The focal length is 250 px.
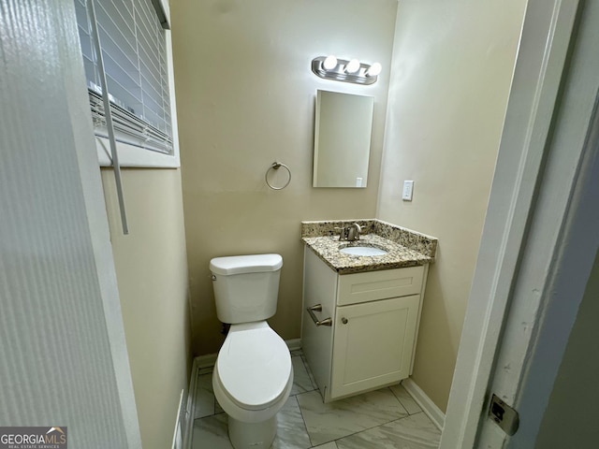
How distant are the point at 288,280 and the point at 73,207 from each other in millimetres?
1600

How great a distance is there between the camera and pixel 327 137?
1.63 metres

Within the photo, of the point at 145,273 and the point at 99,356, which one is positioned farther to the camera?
the point at 145,273

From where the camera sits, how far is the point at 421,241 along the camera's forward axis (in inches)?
56.3

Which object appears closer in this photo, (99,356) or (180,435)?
(99,356)

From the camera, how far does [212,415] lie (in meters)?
1.39

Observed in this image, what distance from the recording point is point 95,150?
0.31 metres

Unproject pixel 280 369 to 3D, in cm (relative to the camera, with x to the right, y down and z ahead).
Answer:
(-9, 66, 113)

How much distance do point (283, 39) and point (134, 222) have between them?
141cm

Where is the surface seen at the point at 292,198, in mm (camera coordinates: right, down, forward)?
(-47, -172, 1651)

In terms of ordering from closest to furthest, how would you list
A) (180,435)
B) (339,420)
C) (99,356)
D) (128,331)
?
(99,356), (128,331), (180,435), (339,420)

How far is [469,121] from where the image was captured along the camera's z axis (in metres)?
1.15

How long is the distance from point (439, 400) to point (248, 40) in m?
2.27

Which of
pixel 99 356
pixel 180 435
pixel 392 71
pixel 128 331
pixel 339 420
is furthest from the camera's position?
pixel 392 71

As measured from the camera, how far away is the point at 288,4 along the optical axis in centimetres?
141

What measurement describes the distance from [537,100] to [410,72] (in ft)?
4.46

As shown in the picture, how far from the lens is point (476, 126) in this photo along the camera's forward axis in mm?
1119

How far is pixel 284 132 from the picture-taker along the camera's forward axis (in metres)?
1.55

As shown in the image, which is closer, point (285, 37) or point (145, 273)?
point (145, 273)

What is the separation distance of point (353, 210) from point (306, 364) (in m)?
1.15

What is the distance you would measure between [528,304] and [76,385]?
1.97ft

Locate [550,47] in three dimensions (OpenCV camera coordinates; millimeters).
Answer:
(373, -263, 368)

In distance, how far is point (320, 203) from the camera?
5.65 ft
